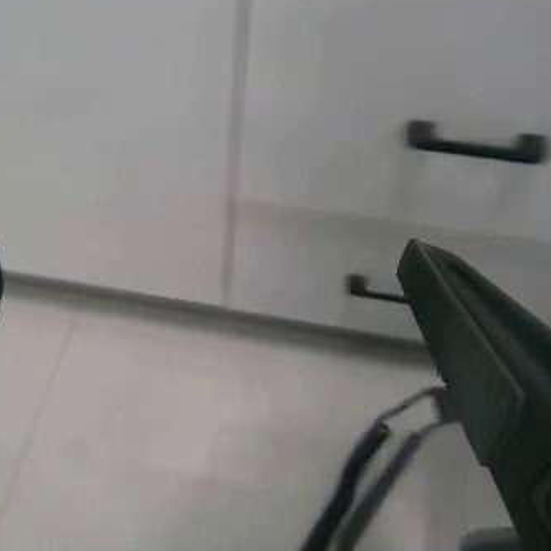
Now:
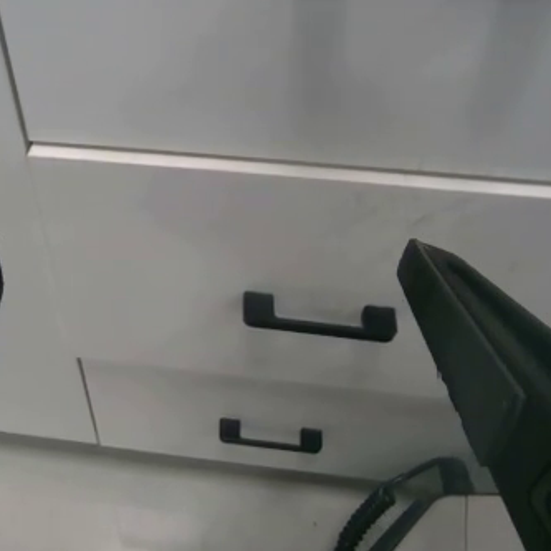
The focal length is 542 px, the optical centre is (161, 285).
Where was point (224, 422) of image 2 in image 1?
[352, 278]
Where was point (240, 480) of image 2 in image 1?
[341, 358]
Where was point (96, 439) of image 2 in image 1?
[224, 299]
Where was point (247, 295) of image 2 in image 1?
[412, 123]
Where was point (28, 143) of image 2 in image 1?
out of view
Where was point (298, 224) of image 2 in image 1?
[476, 45]
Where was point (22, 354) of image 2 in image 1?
[189, 197]
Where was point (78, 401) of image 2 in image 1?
[222, 252]
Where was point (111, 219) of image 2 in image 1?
[313, 44]
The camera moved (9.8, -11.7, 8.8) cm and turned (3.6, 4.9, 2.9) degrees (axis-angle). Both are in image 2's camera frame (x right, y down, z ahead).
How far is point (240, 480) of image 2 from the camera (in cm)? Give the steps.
Match in image 1: (341, 358)
Lens distortion: small
Corrected for the turn = (341, 358) rotated by (-3.6, -4.9, -2.9) degrees = (297, 383)
Shift in y = 383 − 480 = -97 px
Pixels from centre = 383 − 285 = 98 px
Depth = (focal length × move down − pixels from centre × move ahead) ÷ shift = (542 × (-11.7) − 98 × 8.8) ÷ (-97) = (-6341.4 − 862.4) ÷ (-97) = -7203.8 ÷ (-97) = 74.3 cm
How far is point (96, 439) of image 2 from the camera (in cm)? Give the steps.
Match in image 1: (224, 299)
Lens distortion: small
Corrected for the turn = (224, 299) rotated by (-3.6, -4.9, -2.9) degrees = (179, 331)
Shift in y = 331 − 439 = -108 px
Pixels from centre = 331 − 285 = 46 px
Depth = (focal length × move down − pixels from centre × move ahead) ÷ shift = (542 × (-11.7) − 46 × 8.8) ÷ (-108) = (-6341.4 − 404.8) ÷ (-108) = -6746.2 ÷ (-108) = 62.5 cm
